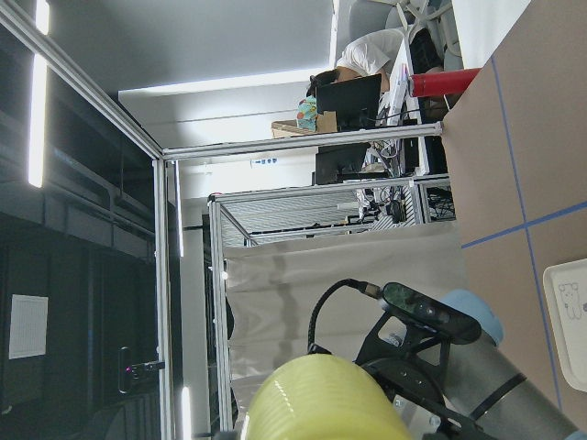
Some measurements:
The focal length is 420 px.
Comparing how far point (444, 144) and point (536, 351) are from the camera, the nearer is point (536, 351).
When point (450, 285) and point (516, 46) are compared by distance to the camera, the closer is point (516, 46).
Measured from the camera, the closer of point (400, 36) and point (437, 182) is point (437, 182).
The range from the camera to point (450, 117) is 1.27 m.
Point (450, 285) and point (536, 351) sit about 0.92 m from each other.
